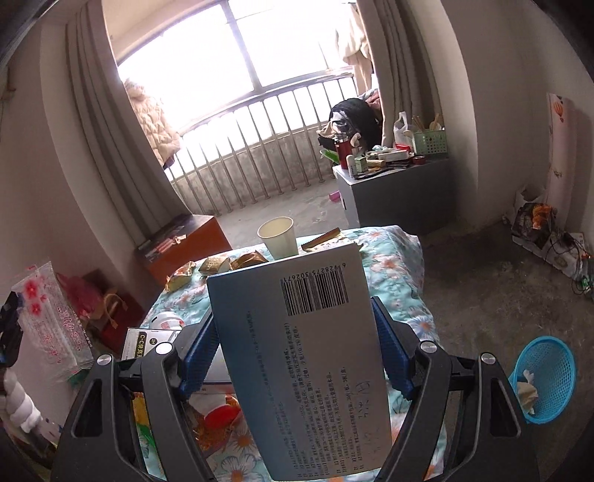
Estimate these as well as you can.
nearest to cam (the blue-grey box located at (297, 352)|the bed located at (399, 260))	the blue-grey box
sensor-to-surface at (381, 311) distance	9.3 cm
front-most of the surface at (221, 371), the surface at (290, 170)	the surface at (221, 371)
depth reading for the surface at (156, 236)	132.5 cm
